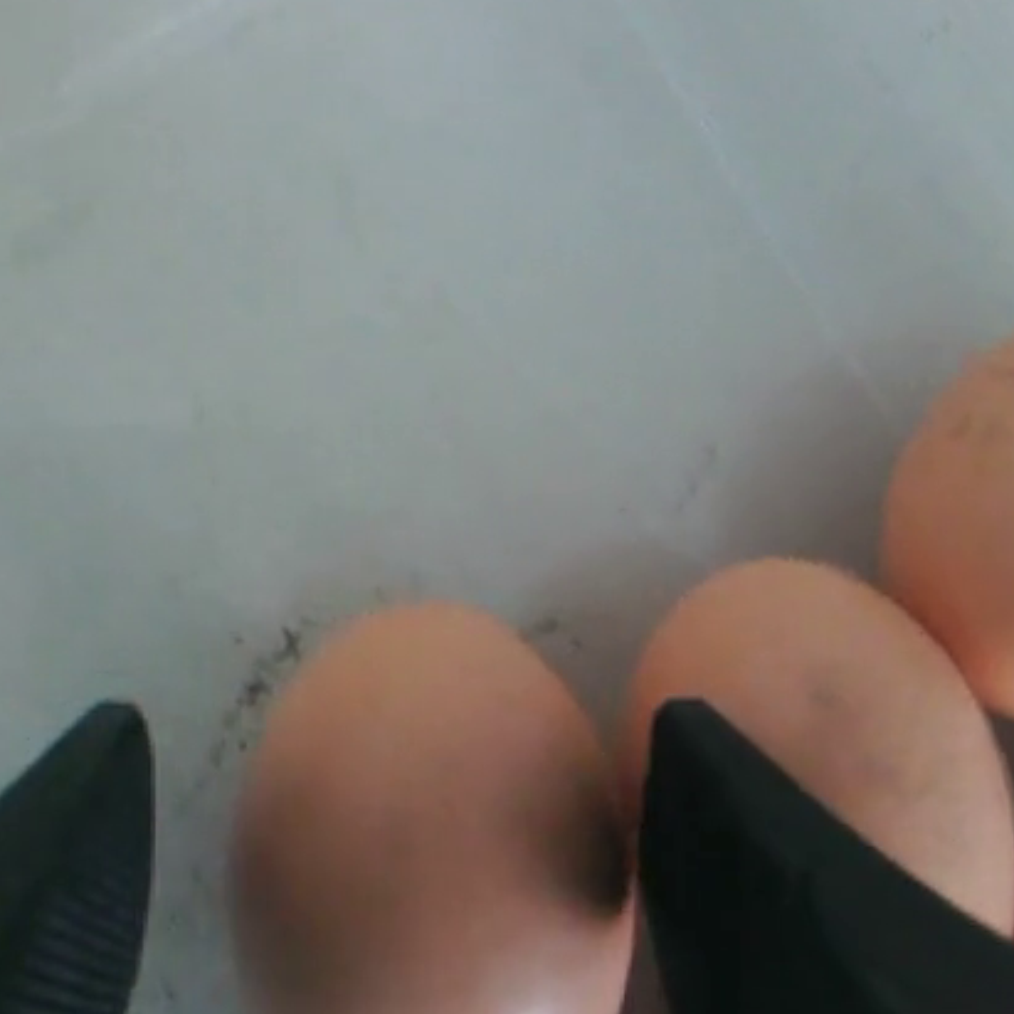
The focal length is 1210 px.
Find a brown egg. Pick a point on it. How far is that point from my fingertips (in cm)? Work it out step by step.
Where the fingertips would meet: pixel (413, 787), depth ≈ 12.0 cm
Brown egg: pixel (432, 886), depth ≈ 11.3 cm
Forward = object depth − fingertip depth = 11.3 − 12.0 = -0.7 cm
Right of the fingertips ≈ 0.2 cm
Down from the fingertips ≈ 0.7 cm
Total distance = √(forward² + right² + down²) = √((-0.7)² + 0.2² + 0.7²) = 1.0 cm
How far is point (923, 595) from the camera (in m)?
0.140
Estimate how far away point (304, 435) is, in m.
0.162
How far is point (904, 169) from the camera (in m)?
0.186
